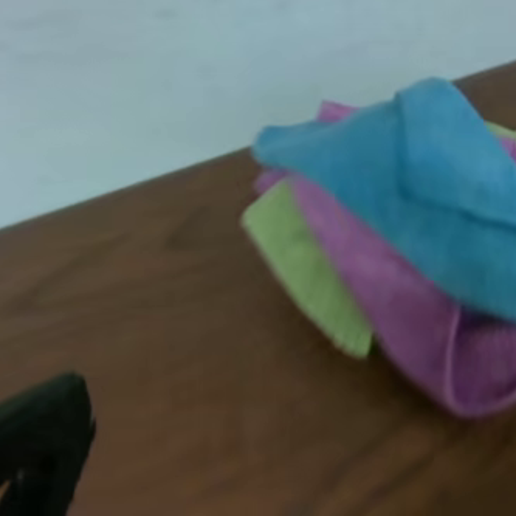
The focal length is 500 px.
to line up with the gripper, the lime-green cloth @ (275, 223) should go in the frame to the right.
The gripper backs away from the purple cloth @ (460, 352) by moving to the left.
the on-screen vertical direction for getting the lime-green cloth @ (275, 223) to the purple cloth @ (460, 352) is down
